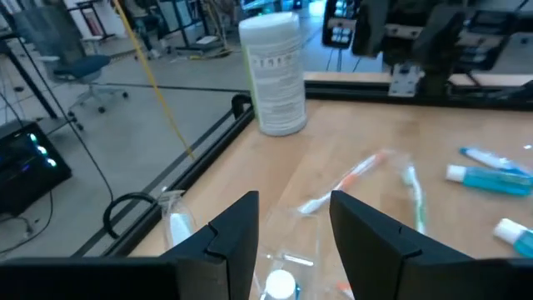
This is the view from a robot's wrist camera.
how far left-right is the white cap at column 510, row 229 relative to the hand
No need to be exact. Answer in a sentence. The TCP must translate sideways to align with the white cap at column 510, row 229, by 0.26 m right.
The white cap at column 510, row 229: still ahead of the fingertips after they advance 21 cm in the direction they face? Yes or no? No.
